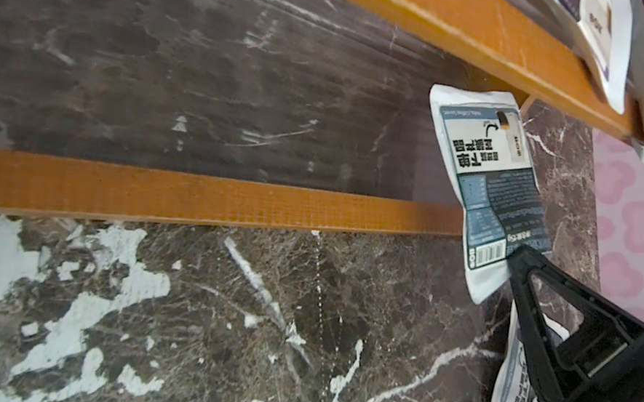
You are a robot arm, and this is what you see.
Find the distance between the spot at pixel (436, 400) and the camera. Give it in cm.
35.9 cm
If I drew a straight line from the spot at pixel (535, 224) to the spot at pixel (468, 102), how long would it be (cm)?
8.4 cm
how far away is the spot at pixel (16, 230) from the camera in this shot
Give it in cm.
20.2 cm
